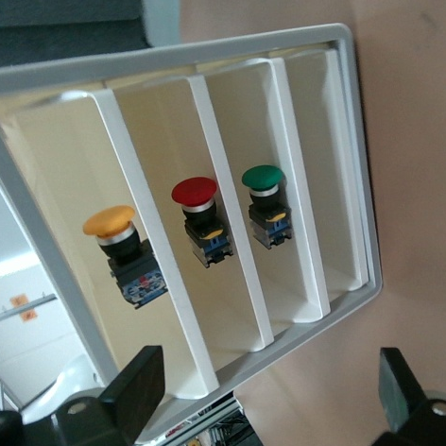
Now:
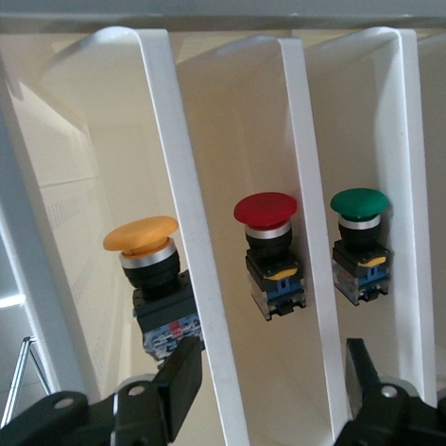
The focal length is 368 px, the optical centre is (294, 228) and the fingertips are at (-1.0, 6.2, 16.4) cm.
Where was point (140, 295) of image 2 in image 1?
[114, 262]
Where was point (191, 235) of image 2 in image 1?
[148, 219]
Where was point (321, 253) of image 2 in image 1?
[236, 218]
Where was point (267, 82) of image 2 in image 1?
[183, 101]
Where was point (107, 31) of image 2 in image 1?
[69, 94]
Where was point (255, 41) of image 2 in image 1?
[170, 79]
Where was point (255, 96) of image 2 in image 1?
[175, 107]
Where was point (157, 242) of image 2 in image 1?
[122, 225]
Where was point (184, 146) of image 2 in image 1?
[135, 164]
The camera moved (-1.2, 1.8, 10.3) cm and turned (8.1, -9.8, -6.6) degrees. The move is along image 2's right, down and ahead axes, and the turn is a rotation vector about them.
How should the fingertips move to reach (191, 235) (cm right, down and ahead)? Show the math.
Match in image 1: (148, 219)
Lens distortion: small
With the camera's turn undone = (148, 219) rotated by (-8.1, 9.8, 6.6) degrees = (215, 258)
Parallax in x = 215 − 191 = 24 px
Pixels from centre = 215 − 294 = -79 px
Depth = (focal length × move right − pixels from centre × move ahead) / parallax = (368 × (-1.2) − (-79) × 10.3) / 24 = (-441.6 − (-813.7)) / 24 = 372.1 / 24 = 15.5 cm
Right of the camera = (x − centre x) × depth / focal length = (191 − 294) × 15.5 / 368 = -4.3 cm
Down from the camera = (y − centre y) × depth / focal length = (235 − 228) × 15.5 / 368 = 0.3 cm
Offset = (right, down, depth) − fingertips = (-4.3, 0.3, 15.5) − (-1.0, 6.2, 16.4) = (-3.3, -5.9, -0.9) cm
Would the fingertips close on that exact spot? no
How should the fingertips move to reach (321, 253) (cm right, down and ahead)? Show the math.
Match in image 1: (236, 218)
Lens distortion: small
With the camera's turn undone = (236, 218) rotated by (-8.1, 9.8, 6.6) degrees = (298, 267)
Parallax in x = 298 − 321 = -23 px
Pixels from centre = 298 − 294 = 4 px
Depth = (focal length × move right − pixels from centre × move ahead) / parallax = (368 × (-1.2) − 4 × 10.3) / (-23) = (-441.6 − 41.2) / (-23) = -482.8 / (-23) = 21.0 cm
Right of the camera = (x − centre x) × depth / focal length = (321 − 294) × 21.0 / 368 = 1.5 cm
Down from the camera = (y − centre y) × depth / focal length = (253 − 228) × 21.0 / 368 = 1.4 cm
Offset = (right, down, depth) − fingertips = (1.5, 1.4, 21.0) − (-1.0, 6.2, 16.4) = (2.5, -4.8, 4.6) cm
Would the fingertips close on that exact spot? no
